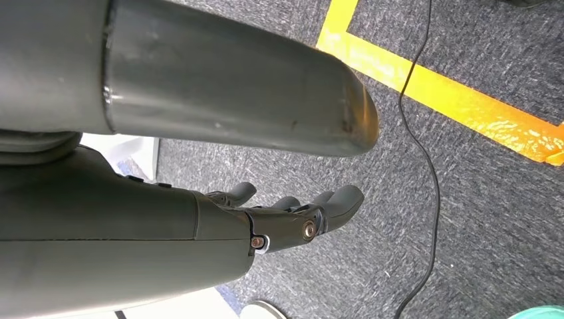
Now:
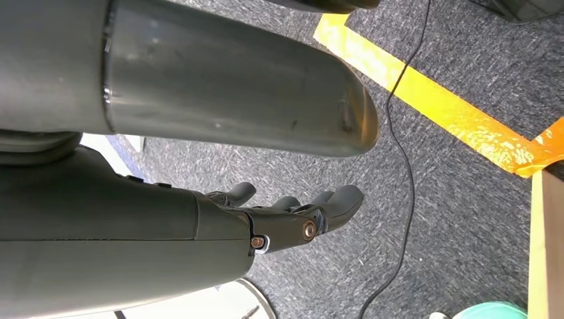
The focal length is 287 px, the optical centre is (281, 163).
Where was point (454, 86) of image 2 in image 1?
[466, 78]
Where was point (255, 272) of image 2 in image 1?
[276, 294]
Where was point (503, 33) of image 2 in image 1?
[512, 19]
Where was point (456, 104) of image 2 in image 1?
[471, 96]
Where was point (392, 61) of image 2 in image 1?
[398, 61]
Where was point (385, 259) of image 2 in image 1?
[413, 268]
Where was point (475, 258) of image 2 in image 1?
[512, 259]
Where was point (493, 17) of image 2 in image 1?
[499, 4]
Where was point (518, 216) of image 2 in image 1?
[555, 208]
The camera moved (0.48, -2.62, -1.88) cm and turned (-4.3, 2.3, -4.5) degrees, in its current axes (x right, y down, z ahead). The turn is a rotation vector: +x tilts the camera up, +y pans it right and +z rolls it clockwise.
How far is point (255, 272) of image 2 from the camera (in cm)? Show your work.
Match in image 1: (276, 294)
Lens distortion: small
With the camera's turn undone = (276, 294) rotated by (4.3, -2.3, 4.5) degrees = (256, 268)
Disparity in y = 268 − 272 = -4 px, too small to triangulate
Depth ≈ 137.8 cm
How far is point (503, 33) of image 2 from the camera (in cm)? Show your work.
Match in image 1: (512, 19)
Lens distortion: small
With the camera's turn undone = (512, 19) rotated by (4.3, -2.3, 4.5) degrees = (513, 15)
Disparity in y = 15 − 33 = -18 px
Pixels from centre = 15 − 163 = -148 px
Depth = (focal length × move down − pixels from centre × move ahead) ÷ disparity = (287 × (-2.62) − (-148) × (-1.88)) ÷ (-18) = (-751.94 − 278.24) ÷ (-18) = -1030.18 ÷ (-18) = 57.2 cm
